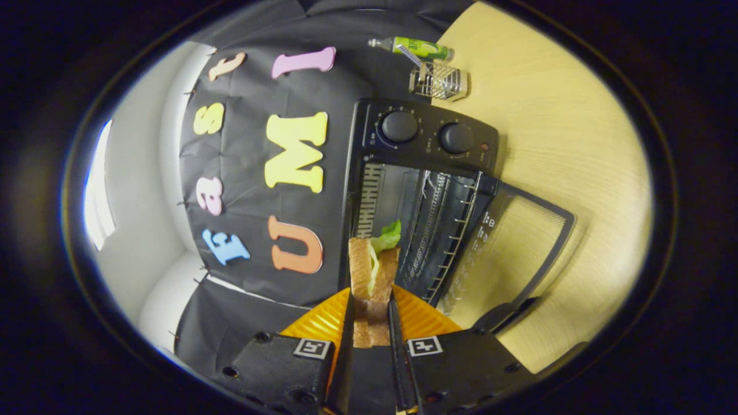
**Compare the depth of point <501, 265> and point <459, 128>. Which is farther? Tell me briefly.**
Point <501, 265> is farther.

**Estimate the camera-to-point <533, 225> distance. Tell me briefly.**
Roughly 143 mm from the viewpoint.

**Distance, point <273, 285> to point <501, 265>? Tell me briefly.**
Best guess: 1145 mm.

